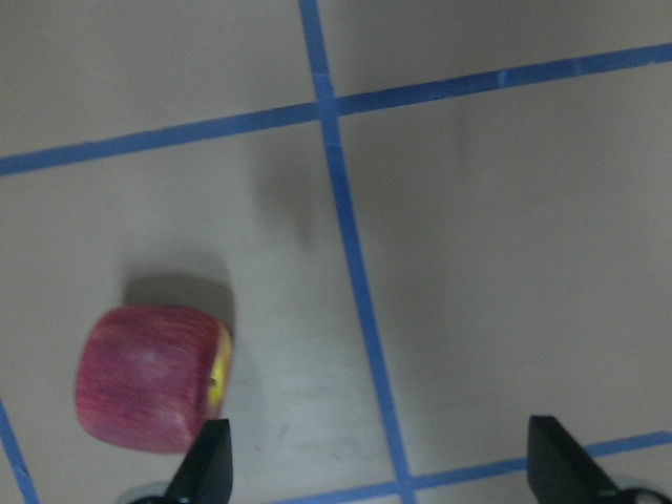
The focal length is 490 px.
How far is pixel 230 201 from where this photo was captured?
27.8 cm

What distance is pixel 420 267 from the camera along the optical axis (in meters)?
0.290

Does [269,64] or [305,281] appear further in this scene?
[305,281]

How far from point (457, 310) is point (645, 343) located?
0.402 ft

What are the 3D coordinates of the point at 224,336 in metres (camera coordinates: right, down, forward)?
(-0.064, 0.046, 0.272)

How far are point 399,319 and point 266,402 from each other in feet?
0.322

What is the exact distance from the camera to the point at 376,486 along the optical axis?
31.8 centimetres

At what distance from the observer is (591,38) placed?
26.6cm

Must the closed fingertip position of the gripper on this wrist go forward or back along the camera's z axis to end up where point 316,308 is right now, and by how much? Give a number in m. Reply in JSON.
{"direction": "forward", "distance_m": 0.133}

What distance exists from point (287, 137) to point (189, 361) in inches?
5.15

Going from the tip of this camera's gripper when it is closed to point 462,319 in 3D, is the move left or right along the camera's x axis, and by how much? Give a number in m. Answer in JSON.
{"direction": "right", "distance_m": 0.063}

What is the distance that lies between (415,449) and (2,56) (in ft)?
1.082

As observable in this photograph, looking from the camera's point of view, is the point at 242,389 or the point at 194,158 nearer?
the point at 194,158

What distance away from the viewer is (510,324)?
0.299 metres

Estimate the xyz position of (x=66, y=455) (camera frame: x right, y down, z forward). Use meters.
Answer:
(-0.172, 0.127, 0.306)

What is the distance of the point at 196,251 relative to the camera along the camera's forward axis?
0.283 m

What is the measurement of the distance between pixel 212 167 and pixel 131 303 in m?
0.095

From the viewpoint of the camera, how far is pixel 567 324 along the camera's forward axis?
300 mm

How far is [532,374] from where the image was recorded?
1.004ft

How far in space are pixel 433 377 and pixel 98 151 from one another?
23.6 cm

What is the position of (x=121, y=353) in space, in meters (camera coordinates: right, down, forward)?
(-0.107, 0.049, 0.241)

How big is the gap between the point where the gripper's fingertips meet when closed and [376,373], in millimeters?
144

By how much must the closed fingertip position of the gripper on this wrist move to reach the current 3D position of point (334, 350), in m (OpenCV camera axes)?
(-0.015, 0.002, 0.138)

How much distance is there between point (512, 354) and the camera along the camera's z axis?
0.303m
